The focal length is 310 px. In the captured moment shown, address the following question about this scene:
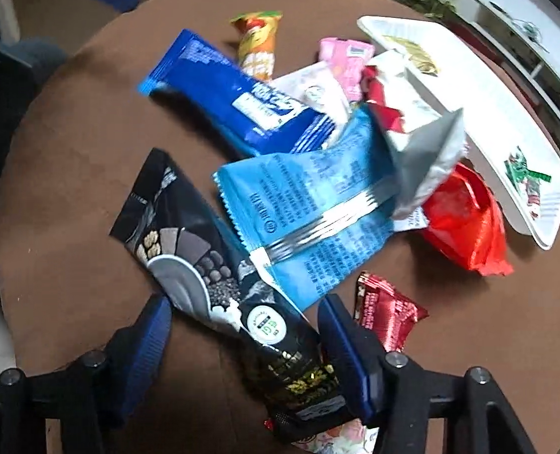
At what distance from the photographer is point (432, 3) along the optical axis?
1.320 meters

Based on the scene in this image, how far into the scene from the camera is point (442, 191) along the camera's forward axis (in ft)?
0.461

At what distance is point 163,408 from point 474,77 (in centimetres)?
44.5

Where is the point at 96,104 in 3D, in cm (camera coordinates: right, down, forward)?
(-12.2, -8.3, 16.6)

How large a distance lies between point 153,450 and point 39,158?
0.174 metres

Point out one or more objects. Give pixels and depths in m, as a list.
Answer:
- black packet (221, 275): 0.113 m

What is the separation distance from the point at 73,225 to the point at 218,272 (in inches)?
3.32

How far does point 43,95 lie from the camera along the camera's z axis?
161 mm

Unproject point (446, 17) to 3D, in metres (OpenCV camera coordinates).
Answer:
(1.071, -1.252, 1.331)

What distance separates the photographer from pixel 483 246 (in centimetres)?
12.6

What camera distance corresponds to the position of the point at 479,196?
13.2 centimetres

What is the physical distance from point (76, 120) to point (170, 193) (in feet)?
0.354

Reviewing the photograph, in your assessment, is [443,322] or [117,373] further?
[443,322]

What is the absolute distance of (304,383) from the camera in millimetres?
102

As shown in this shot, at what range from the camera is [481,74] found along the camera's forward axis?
291 millimetres

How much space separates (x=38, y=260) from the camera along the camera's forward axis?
0.379 feet

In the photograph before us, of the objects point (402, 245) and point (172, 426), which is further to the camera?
point (402, 245)

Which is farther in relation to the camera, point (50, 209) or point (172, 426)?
point (50, 209)
